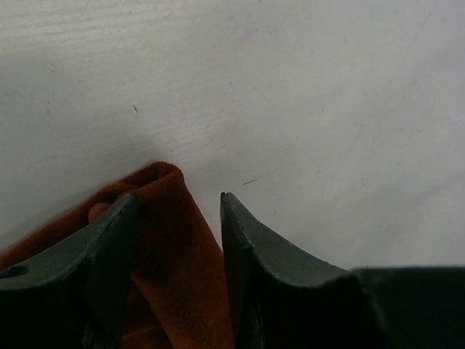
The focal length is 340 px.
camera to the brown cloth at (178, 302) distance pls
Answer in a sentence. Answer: From the lens, the brown cloth at (178, 302) is about 0.165 m away.
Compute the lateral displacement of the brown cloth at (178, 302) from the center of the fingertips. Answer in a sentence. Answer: The side-to-side move that centers the gripper on the brown cloth at (178, 302) is 0.002 m left.
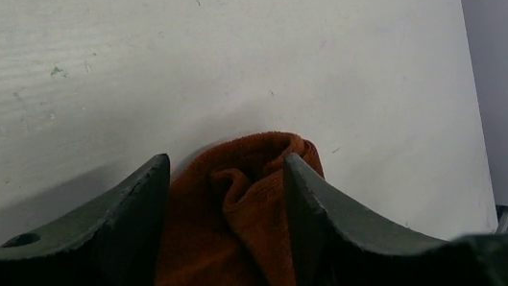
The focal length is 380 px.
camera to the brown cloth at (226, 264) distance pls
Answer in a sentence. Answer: From the lens, the brown cloth at (226, 264) is about 0.187 m away.
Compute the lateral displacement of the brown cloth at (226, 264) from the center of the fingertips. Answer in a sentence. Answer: The side-to-side move that centers the gripper on the brown cloth at (226, 264) is 0.003 m left.
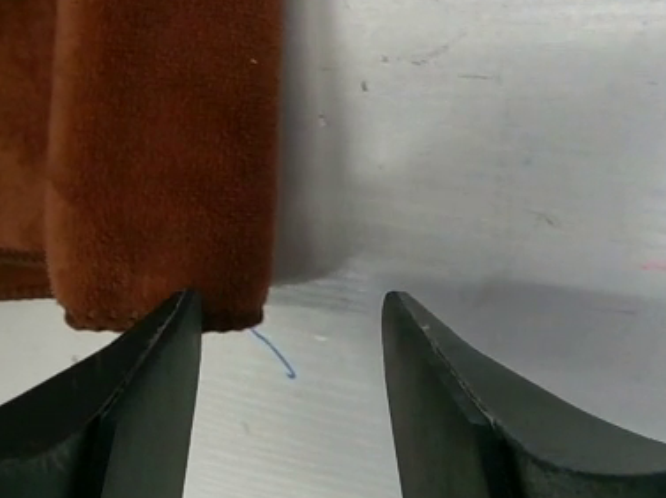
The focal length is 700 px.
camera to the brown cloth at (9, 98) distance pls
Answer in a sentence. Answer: From the lens, the brown cloth at (9, 98) is about 0.198 m away.
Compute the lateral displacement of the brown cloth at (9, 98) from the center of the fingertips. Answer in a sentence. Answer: The side-to-side move that centers the gripper on the brown cloth at (9, 98) is 0.081 m left.
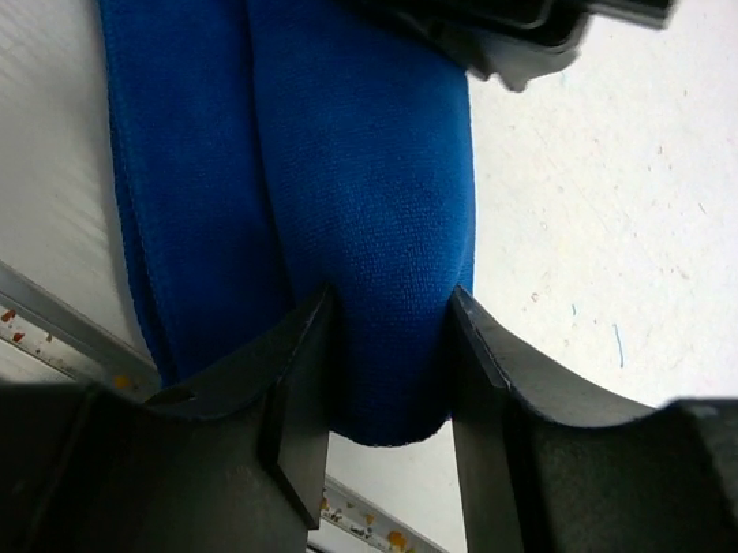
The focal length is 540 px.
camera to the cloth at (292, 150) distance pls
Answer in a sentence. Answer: From the lens, the cloth at (292, 150) is about 0.143 m away.
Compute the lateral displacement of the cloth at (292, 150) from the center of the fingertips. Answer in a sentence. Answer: The side-to-side move that centers the gripper on the cloth at (292, 150) is 0.026 m left.
